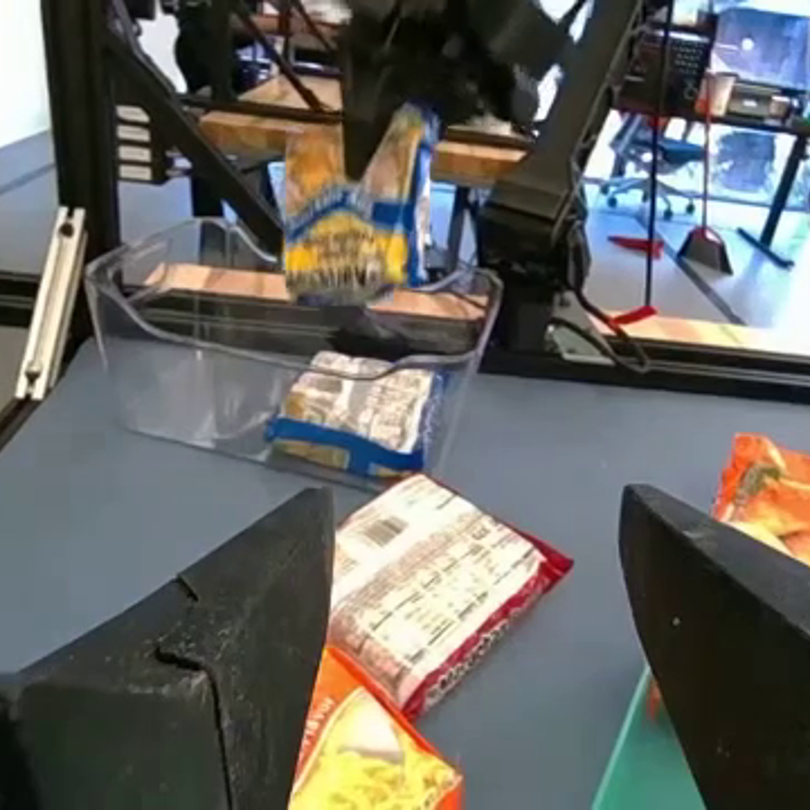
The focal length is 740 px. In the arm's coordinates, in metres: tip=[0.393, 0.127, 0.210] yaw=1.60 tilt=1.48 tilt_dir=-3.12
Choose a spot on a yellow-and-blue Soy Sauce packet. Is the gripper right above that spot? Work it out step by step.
Yellow-and-blue Soy Sauce packet: at (356, 221)
Where the gripper would land: below the picture
Error right in the picture ≈ -0.048 m
Error up in the picture ≈ 0.357 m
Picture right, in the arm's axes = (cos(yaw), sin(yaw)) = (cos(1.60), sin(1.60)) = (-0.029, 1.000)
Picture up, in the arm's axes = (-sin(yaw), cos(yaw)) = (-1.000, -0.029)
Move = error right × picture right + error up × picture up = -0.048 × (-0.029, 1.000) + 0.357 × (-1.000, -0.029) = (-0.356, -0.058) m
Goal = tip + move = (0.393, 0.127) + (-0.356, -0.058) = (0.037, 0.069) m
Distance to move = √((-0.356)² + (-0.058)²) = 0.361 m
Lined up (within 0.02 m)? 0.361 ≥ 0.02, so no
